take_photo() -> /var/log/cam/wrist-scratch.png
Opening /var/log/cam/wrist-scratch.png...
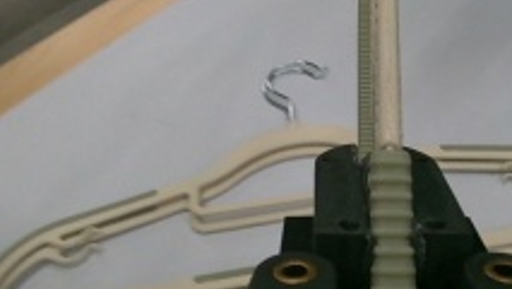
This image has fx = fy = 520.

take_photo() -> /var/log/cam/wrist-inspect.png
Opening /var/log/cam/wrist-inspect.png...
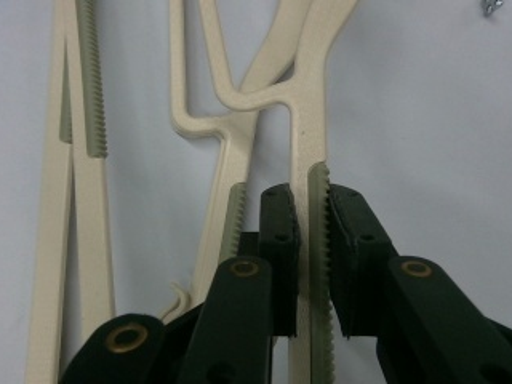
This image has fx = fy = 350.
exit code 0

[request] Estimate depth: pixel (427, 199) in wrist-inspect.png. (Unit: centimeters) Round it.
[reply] Around 13 centimetres.
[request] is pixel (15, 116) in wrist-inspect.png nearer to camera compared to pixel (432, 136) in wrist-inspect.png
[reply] No.
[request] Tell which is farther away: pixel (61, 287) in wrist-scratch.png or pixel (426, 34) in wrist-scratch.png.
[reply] Farther: pixel (426, 34) in wrist-scratch.png
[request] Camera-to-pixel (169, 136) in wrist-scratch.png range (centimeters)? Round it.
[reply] Estimated at 42 centimetres.
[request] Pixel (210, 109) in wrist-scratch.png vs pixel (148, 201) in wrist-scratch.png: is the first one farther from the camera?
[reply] Yes.
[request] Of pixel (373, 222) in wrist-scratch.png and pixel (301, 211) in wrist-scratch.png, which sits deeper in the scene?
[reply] Pixel (301, 211) in wrist-scratch.png is deeper.
